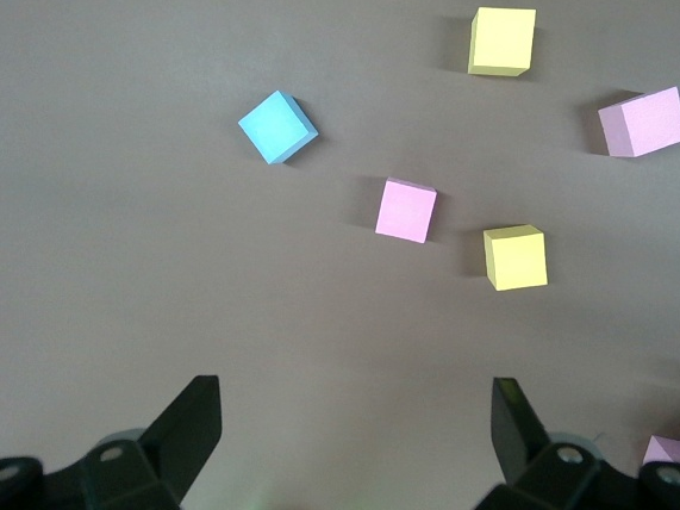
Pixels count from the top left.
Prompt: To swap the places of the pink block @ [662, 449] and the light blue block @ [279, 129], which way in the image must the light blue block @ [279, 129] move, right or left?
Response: Right.

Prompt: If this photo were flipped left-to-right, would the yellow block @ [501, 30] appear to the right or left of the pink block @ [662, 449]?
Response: Right.

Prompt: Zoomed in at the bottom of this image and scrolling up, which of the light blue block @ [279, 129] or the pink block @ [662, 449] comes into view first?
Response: The pink block.

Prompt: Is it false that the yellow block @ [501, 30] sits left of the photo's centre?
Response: Yes.

